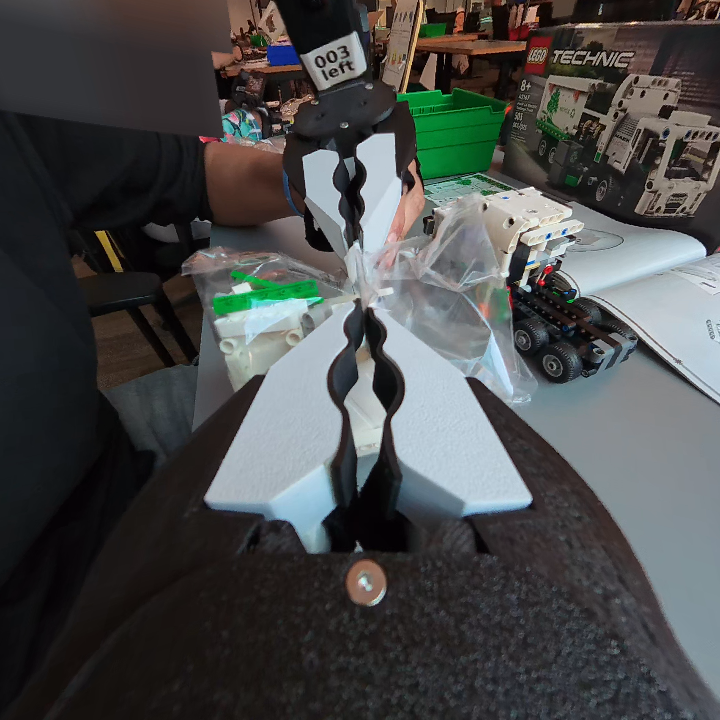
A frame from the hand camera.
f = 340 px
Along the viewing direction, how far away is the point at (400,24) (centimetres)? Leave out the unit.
104.4
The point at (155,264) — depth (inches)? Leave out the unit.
45.0
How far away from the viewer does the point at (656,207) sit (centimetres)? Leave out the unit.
38.5
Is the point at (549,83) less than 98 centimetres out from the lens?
Yes
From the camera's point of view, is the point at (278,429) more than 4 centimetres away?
Yes
